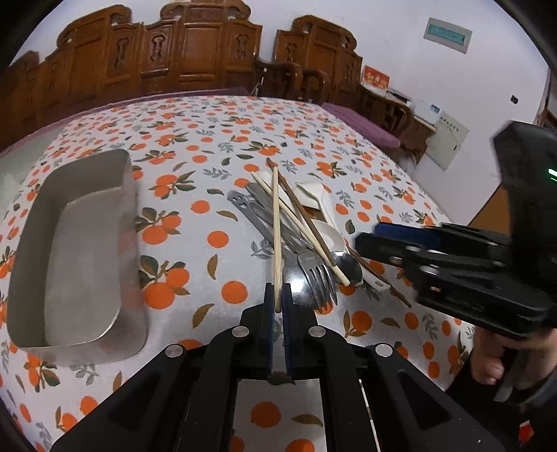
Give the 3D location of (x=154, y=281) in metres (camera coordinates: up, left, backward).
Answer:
(-0.038, 0.103, -0.155)

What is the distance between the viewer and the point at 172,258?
174 mm

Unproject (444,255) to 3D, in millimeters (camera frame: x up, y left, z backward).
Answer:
(-11, -96, -96)

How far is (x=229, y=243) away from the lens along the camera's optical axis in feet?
0.652

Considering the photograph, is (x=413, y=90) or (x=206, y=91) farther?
(x=413, y=90)

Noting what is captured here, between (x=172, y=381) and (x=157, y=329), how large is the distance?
10.3 cm

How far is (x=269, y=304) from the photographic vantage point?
3.98 inches

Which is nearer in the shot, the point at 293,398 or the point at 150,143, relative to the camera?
the point at 293,398

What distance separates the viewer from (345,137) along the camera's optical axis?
485 millimetres

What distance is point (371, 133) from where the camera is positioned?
92.4cm

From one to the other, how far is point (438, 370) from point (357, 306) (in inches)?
5.14

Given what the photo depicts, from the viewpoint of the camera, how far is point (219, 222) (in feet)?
0.698

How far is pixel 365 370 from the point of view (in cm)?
6.4

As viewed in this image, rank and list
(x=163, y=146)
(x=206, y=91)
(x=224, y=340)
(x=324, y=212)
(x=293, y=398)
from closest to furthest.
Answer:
(x=224, y=340) < (x=293, y=398) < (x=324, y=212) < (x=163, y=146) < (x=206, y=91)

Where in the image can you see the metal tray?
[80, 243]

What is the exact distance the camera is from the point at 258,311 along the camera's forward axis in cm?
9.7

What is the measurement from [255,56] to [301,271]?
1.311m

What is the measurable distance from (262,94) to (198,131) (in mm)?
762
